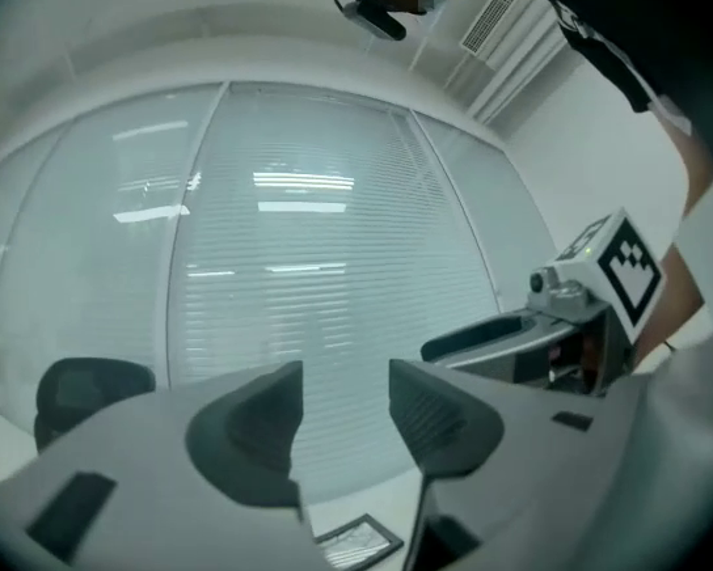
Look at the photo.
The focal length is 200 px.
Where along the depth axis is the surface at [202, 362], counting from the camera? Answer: 370 mm
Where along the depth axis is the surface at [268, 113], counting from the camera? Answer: 623 mm
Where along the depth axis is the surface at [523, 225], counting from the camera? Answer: 1051 mm
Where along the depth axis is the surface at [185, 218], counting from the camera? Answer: 424 mm
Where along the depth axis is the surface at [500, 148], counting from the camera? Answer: 1403 mm
